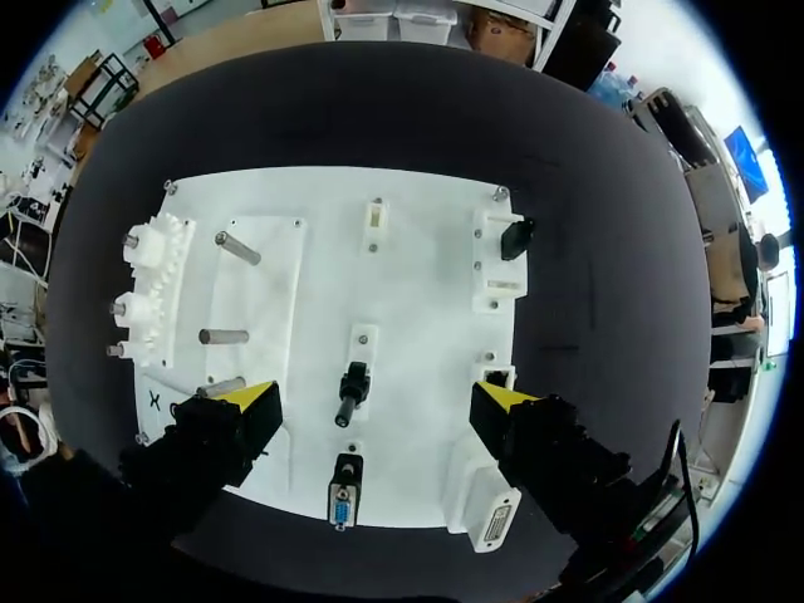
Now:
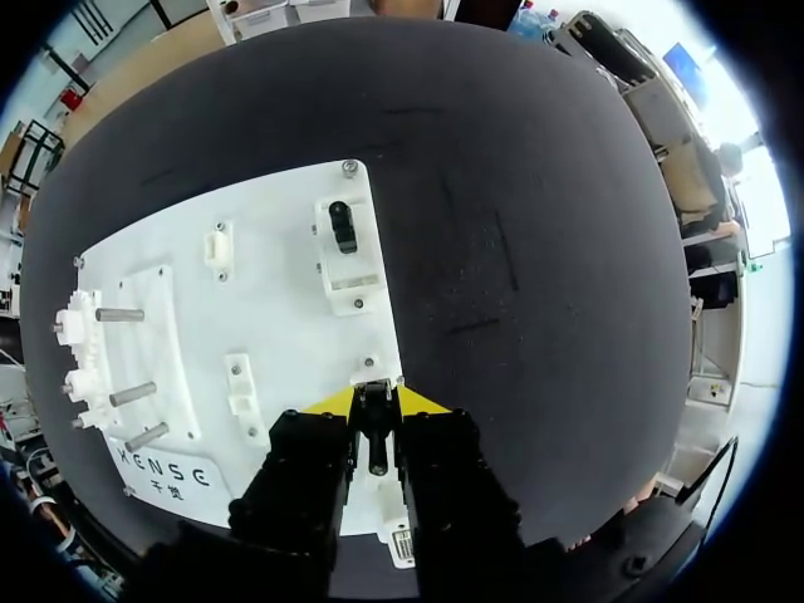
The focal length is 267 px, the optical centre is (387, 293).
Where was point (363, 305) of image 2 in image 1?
[497, 307]
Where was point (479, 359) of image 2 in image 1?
[559, 376]
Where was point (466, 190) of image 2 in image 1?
[572, 238]
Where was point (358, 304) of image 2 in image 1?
[493, 305]
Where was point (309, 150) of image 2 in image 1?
[460, 165]
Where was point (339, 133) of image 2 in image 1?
[485, 160]
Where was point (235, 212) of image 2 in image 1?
[390, 195]
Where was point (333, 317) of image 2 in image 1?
[469, 311]
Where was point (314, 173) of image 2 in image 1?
[470, 187]
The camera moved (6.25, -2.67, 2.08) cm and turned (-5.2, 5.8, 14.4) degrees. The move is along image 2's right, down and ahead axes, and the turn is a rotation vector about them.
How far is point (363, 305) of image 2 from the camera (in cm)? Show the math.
In image 1: (497, 307)
Lens distortion: small
With the camera's turn undone = (497, 307) rotated by (5.2, -5.8, -14.4) degrees = (464, 259)
Disparity in x = 464 - 363 = 101 px
Pixels from centre = 464 - 387 = 77 px
Depth = (focal length * move right - pixels from centre * move ahead) / disparity = (267 * 6.25 - 77 * 2.08) / 101 = (1668.75 - 160.16) / 101 = 1508.59 / 101 = 14.9 cm
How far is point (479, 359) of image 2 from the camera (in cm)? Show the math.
In image 1: (559, 376)
Lens distortion: too large to triangulate
Depth ~ 15.7 cm
